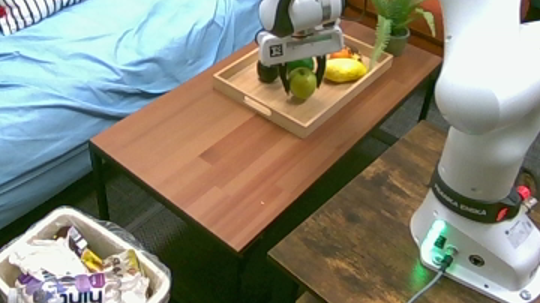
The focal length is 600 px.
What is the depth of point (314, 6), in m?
1.20
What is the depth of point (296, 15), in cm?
118.1
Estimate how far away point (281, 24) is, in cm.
118.6
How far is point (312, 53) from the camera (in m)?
1.39
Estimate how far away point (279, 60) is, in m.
1.39
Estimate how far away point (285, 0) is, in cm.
115.0
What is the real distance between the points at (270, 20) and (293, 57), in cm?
21.5
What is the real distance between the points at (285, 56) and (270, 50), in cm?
4.1
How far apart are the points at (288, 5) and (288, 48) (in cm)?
24.0
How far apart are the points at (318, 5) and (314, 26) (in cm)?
4.6
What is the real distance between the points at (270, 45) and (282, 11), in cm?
20.7
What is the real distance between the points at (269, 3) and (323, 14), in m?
0.11
